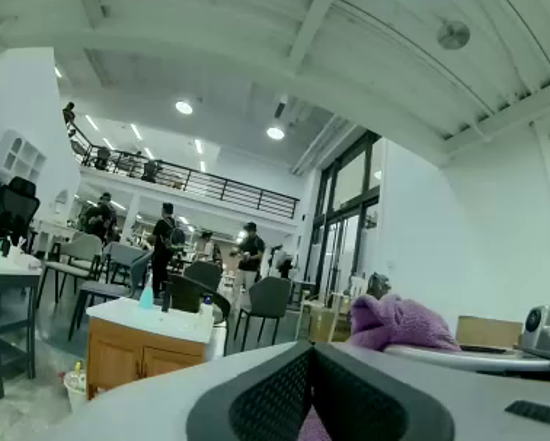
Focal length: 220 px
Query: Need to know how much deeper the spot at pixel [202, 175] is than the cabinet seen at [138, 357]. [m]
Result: 5.94 meters
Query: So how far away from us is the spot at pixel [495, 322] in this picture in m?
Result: 1.13 meters
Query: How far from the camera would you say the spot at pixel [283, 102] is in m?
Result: 5.05 meters
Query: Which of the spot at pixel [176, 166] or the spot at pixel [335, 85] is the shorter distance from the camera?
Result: The spot at pixel [335, 85]
